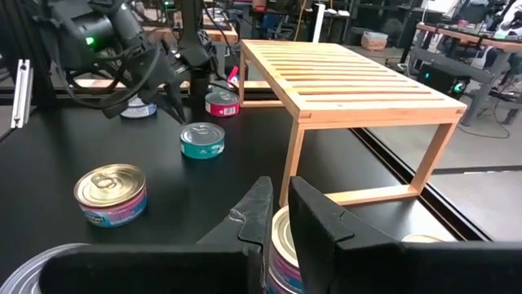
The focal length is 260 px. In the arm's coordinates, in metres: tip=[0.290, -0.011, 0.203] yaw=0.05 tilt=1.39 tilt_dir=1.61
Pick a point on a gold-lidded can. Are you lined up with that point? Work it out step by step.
Gold-lidded can: at (109, 189)
Spot straight below the gripper: below the image
Offset right in the image ≈ -0.196 m
Offset up in the image ≈ 0.178 m
Image right, in the arm's axes = (cos(yaw), sin(yaw)) = (cos(0.05), sin(0.05)) = (0.999, 0.050)
Image up, in the arm's axes = (-sin(yaw), cos(yaw)) = (-0.050, 0.999)
Move = offset right × image right + offset up × image up = -0.196 × (0.999, 0.050) + 0.178 × (-0.050, 0.999) = (-0.205, 0.168) m
Target = tip + move = (0.290, -0.011) + (-0.205, 0.168) = (0.085, 0.157) m
Distance to move = √((-0.205)² + 0.168²) = 0.265 m
Lined up (within 0.02 m)? 0.265 ≥ 0.02, so no
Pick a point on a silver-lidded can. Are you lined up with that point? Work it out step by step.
Silver-lidded can: at (201, 137)
Spot straight below the gripper: below the image
Offset right in the image ≈ -0.109 m
Offset up in the image ≈ 0.343 m
Image right, in the arm's axes = (cos(yaw), sin(yaw)) = (cos(0.05), sin(0.05)) = (0.999, 0.050)
Image up, in the arm's axes = (-sin(yaw), cos(yaw)) = (-0.050, 0.999)
Move = offset right × image right + offset up × image up = -0.109 × (0.999, 0.050) + 0.343 × (-0.050, 0.999) = (-0.126, 0.337) m
Target = tip + move = (0.290, -0.011) + (-0.126, 0.337) = (0.164, 0.326) m
Distance to move = √((-0.126)² + 0.337²) = 0.360 m
Lined up (within 0.02 m)? 0.360 ≥ 0.02, so no
